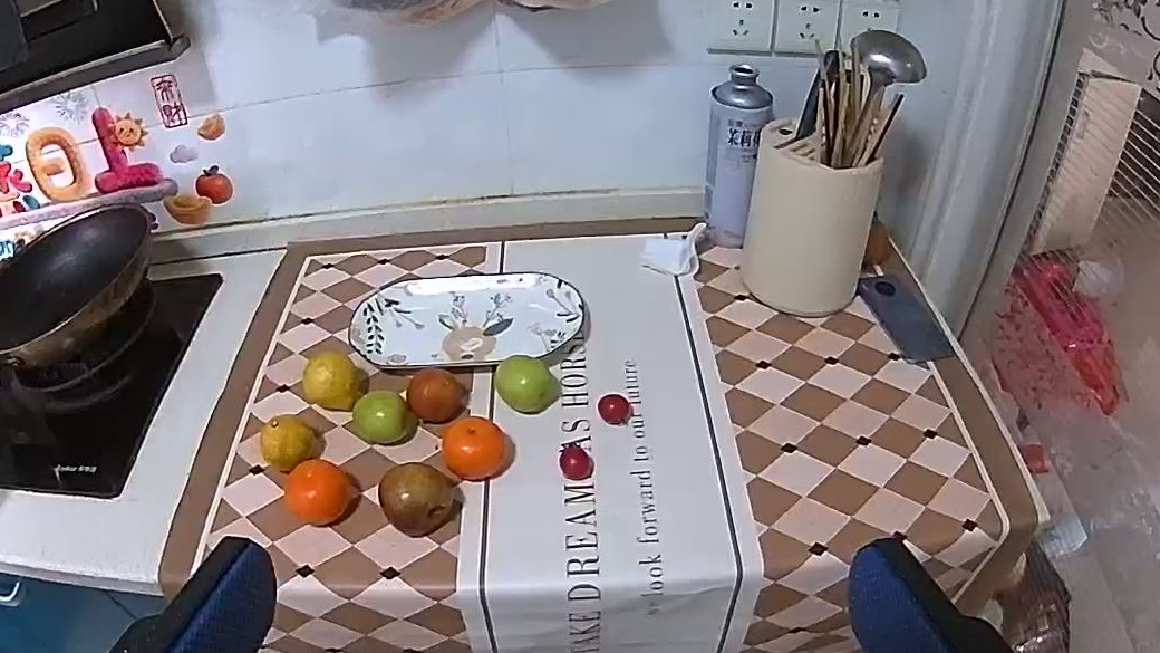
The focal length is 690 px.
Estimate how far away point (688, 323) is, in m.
0.80
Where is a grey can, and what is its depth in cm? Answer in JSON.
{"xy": [742, 108], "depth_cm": 77.0}
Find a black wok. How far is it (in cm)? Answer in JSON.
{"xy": [60, 289], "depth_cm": 79.3}
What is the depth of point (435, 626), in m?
0.58
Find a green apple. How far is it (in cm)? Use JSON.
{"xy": [524, 380], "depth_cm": 68.9}
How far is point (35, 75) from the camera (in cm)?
65.6
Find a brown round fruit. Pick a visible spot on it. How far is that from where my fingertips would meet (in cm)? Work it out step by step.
Where the fingertips would meet: pixel (567, 534), depth ≈ 12.9 cm
Brown round fruit: pixel (419, 496), depth ≈ 57.7 cm
Ahead = object depth − fingertip depth = 57.7 − 12.9 = 44.8 cm
Right of the fingertips ≈ -12.3 cm
Down from the fingertips ≈ 9.5 cm
Total distance = √(ahead² + right² + down²) = √(44.8² + (-12.3)² + 9.5²) = 47.4 cm
